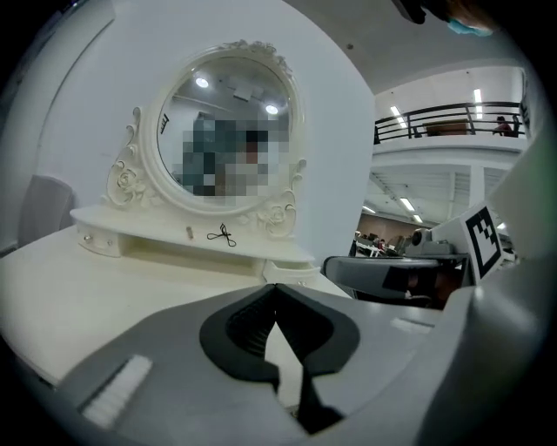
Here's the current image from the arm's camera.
Q1. Distance between point [345, 112] and point [238, 222] please
(A) 78.3 centimetres
(B) 53.9 centimetres
A1. A

Q2. Is point [238, 222] farther from the camera than point [345, 112], or is it the other way around?
(A) point [238, 222]
(B) point [345, 112]
A2. B

Q3. Checking: how far is point [320, 185] from my camera right now?
(A) 83.4 centimetres
(B) 56.5 centimetres
A3. B

Q4. If you measured straight from point [320, 185] to point [271, 200] with a ruler, what would you get?
(A) 26.3 centimetres
(B) 79.0 centimetres
(C) 15.1 centimetres
(D) 45.5 centimetres
A4. A

Q5. Tell me how far into the scene point [380, 233] sits, measured from the camera.
(A) 1375.0 centimetres
(B) 920.9 centimetres
(C) 616.8 centimetres
(D) 413.1 centimetres
A5. D

Q6. How far off is point [271, 271] from whoever took this picture?
(A) 32.4 centimetres
(B) 55.8 centimetres
A6. A

Q7. Tell me how far it is between point [271, 271] and point [256, 154].
(A) 27.0 centimetres
(B) 38.4 centimetres
(C) 19.0 centimetres
A7. B

